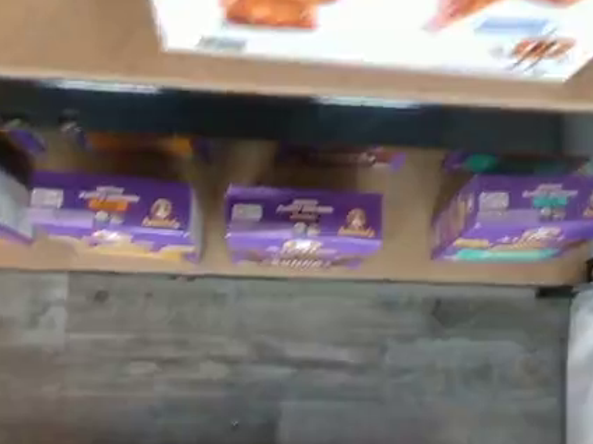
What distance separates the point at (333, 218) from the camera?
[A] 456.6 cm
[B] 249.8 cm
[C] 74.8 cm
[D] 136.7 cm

C

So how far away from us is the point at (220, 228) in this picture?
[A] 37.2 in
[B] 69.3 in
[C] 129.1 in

A

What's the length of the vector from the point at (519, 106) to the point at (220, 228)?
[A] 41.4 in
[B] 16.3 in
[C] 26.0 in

C

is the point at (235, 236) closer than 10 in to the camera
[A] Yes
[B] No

B

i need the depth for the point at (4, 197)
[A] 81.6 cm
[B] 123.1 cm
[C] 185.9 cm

A

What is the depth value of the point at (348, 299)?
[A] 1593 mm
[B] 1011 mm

B

